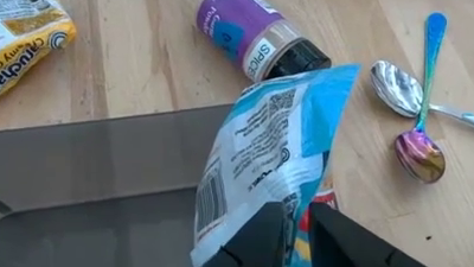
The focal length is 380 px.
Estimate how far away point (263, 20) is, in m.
0.251
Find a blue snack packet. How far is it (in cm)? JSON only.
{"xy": [273, 160], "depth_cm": 11.9}
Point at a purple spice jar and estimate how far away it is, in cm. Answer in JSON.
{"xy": [249, 30], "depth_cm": 25.1}
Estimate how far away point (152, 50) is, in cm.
28.8
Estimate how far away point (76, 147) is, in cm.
24.7
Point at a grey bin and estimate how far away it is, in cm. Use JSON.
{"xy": [55, 208], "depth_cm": 22.9}
